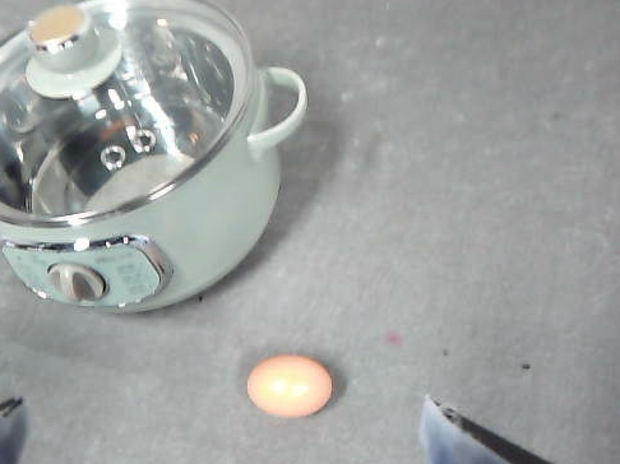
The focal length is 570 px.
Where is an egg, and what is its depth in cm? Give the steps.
Pixel: (290, 385)
Edge pixels: (246, 386), (333, 386)
Size in the image = 333 − 246 = 87 px
Real size ≈ 6.0 cm
Depth = focal length × real size / size in the image = 570 × 6.0 / 87 = 39.3 cm
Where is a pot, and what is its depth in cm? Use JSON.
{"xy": [119, 152], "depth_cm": 50.4}
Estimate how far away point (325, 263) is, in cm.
47.1
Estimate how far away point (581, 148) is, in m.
0.476
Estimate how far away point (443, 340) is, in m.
0.418
